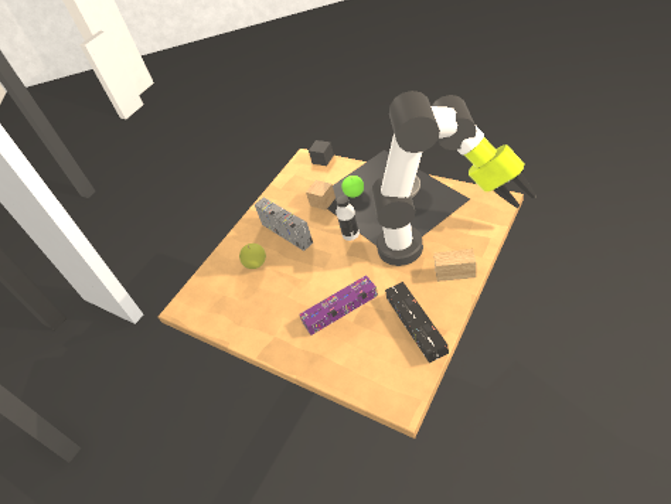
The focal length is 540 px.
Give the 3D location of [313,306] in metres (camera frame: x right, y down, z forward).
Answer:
(-0.051, 0.125, 1.265)

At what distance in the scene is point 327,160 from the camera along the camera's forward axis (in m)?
1.652

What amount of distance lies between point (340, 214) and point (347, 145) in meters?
1.589

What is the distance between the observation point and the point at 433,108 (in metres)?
1.120

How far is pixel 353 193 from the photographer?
1.502m

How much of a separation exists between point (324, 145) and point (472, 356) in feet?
2.991

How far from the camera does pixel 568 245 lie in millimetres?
2182

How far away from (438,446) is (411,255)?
76.5cm

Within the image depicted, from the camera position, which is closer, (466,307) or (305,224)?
(466,307)

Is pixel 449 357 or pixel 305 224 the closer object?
pixel 449 357

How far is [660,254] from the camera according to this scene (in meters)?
2.078

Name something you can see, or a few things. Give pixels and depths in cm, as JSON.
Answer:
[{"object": "block", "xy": [455, 265], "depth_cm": 124.7}, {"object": "bottle", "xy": [347, 218], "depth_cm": 137.0}, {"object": "box", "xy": [416, 322], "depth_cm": 118.5}]

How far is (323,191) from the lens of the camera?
1495 millimetres

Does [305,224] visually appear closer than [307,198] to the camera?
Yes

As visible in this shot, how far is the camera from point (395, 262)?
133.1 cm

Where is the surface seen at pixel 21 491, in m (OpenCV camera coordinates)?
(-1.102, 0.841, 1.918)

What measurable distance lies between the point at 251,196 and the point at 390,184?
166.5 cm

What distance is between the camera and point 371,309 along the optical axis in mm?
1275
